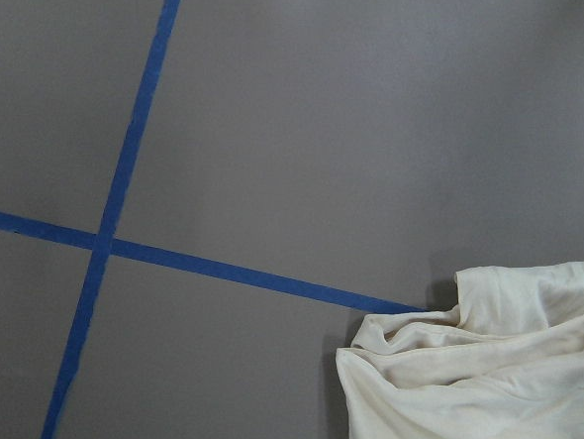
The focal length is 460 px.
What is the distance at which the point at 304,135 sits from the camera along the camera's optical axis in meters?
0.320

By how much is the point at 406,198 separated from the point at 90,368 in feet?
0.767

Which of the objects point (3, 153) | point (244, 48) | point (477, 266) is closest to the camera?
point (3, 153)

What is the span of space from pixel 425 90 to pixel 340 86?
2.65 inches

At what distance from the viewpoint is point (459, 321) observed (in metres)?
0.317

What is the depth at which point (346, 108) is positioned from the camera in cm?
33.1

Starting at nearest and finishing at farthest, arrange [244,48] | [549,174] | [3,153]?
[3,153], [244,48], [549,174]

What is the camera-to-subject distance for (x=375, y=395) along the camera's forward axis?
29.4cm

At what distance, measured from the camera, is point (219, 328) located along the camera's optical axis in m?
0.286

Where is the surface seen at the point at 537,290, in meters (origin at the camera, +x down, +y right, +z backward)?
(0.049, 0.169, -0.318)

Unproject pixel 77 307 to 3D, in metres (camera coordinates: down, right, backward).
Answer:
(0.052, -0.126, -0.267)

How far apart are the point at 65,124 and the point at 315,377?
0.223 metres

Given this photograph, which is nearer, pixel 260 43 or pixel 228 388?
pixel 228 388

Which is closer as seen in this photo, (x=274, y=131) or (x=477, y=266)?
(x=274, y=131)

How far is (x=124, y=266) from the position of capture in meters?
0.277

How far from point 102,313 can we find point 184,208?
8.0 cm

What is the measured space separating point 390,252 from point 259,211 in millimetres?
96

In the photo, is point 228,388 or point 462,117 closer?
point 228,388

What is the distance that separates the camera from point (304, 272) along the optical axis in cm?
30.5

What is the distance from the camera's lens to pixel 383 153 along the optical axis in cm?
33.3

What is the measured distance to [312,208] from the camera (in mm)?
313

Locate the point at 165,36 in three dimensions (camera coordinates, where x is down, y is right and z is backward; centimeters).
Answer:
(-12.1, -8.3, -30.5)

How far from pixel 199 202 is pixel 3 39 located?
154mm
